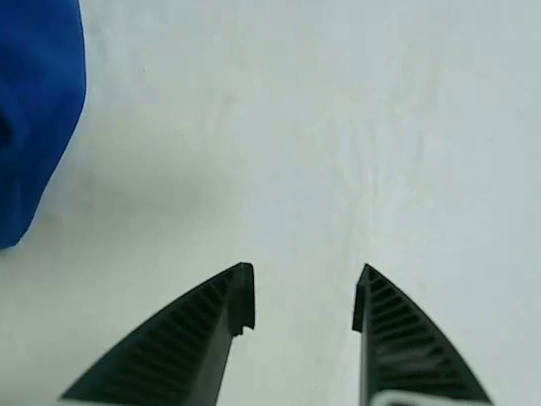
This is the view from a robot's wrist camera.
Input: How far is the spot at pixel (493, 87) located from the spot at pixel (44, 67) (meters)? Just the number.
Output: 0.20
Input: Could you estimate how far the spot at pixel (499, 244) is from the camera (meters)? Just the number.
Output: 0.21
Input: How far does the camera sit from the spot at pixel (113, 279) (meters)? Just the number.
Output: 0.18
Input: What's the camera depth reading for the spot at pixel (493, 87) (meters)? Just the number.
Output: 0.22
